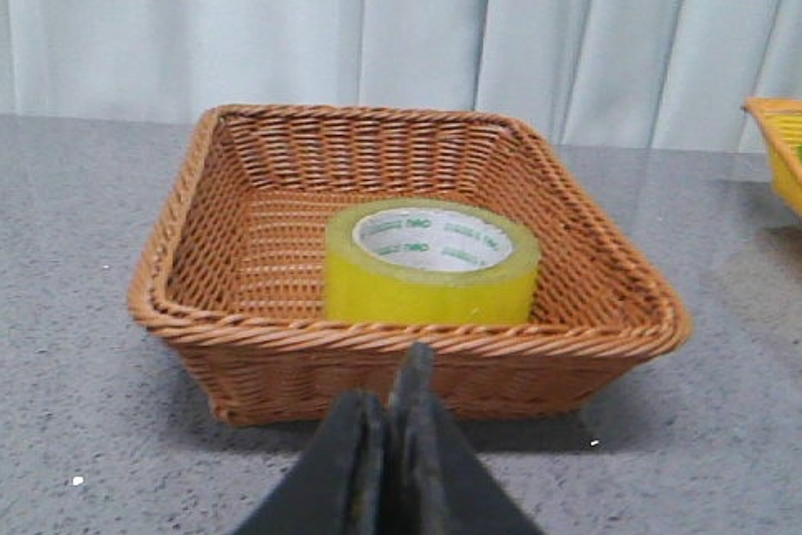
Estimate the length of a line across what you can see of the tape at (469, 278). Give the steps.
True size ~ 10.4 cm
Edge pixels: (326, 260), (538, 260)
Size in the image = 538 - 326 = 212 px
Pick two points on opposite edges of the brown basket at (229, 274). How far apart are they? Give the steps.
True size ~ 24.0 cm
Edge pixels: (138, 265), (648, 265)
Size in the image = 648 - 138 = 510 px
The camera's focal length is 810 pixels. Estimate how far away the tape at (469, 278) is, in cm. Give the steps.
Distance from the camera = focal length * true size / size in the image = 810 * 10.4 / 212 = 39.7 cm
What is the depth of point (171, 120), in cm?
78.2
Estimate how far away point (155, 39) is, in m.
0.747
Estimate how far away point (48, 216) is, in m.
0.560
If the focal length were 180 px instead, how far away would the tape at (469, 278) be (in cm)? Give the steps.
Distance from the camera = focal length * true size / size in the image = 180 * 10.4 / 212 = 8.8 cm
